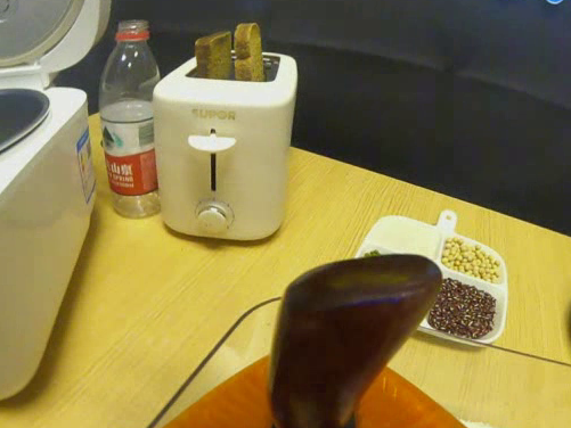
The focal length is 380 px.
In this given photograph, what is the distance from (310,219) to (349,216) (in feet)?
0.148

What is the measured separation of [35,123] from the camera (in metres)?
0.207

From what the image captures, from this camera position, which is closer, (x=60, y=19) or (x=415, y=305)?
(x=415, y=305)

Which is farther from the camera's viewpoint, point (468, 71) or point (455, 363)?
point (468, 71)

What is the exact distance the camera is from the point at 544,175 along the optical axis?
486 millimetres

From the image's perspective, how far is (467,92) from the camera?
0.476m

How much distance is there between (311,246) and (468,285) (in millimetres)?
161

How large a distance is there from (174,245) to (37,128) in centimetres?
18.4

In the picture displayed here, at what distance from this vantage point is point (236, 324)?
0.909 feet

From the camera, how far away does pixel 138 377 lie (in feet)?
0.743

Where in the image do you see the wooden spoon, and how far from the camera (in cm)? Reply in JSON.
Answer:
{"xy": [340, 340], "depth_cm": 6.3}

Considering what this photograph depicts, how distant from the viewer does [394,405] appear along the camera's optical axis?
0.090 meters

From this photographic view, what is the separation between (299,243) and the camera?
0.367 meters

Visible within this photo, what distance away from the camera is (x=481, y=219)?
427 mm

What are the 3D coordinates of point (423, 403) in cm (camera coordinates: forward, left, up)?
(8.9, -3.9, -6.4)

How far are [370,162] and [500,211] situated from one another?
0.808ft

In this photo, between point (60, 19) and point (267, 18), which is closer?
point (60, 19)

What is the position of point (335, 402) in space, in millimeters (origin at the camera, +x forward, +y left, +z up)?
(71, -10, -47)
